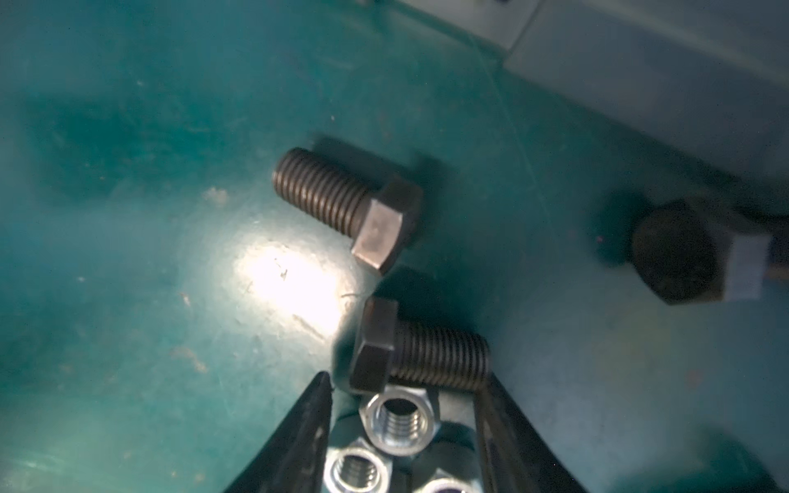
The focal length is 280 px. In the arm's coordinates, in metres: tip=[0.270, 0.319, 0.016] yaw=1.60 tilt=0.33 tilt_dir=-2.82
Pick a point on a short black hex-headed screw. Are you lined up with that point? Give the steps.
Short black hex-headed screw: at (420, 348)
Going straight down, the gripper lands at: (407, 394)
Offset right in the image: about 0.004 m
Offset up in the image: about 0.024 m
Image right, in the arm's axes = (cos(yaw), sin(yaw)) = (cos(1.60), sin(1.60)) = (-0.029, 1.000)
Image up, in the arm's axes = (-sin(yaw), cos(yaw)) = (-1.000, -0.029)
Move = offset right * image right + offset up * image up = 0.004 * (-0.029, 1.000) + 0.024 * (-1.000, -0.029) = (-0.024, 0.003) m
Goal = tip + move = (0.270, 0.319) + (-0.024, 0.003) = (0.246, 0.322) m
Distance to move = sqrt((-0.024)^2 + 0.003^2) = 0.024 m
Lined up (within 0.02 m)? 0.024 >= 0.02, so no
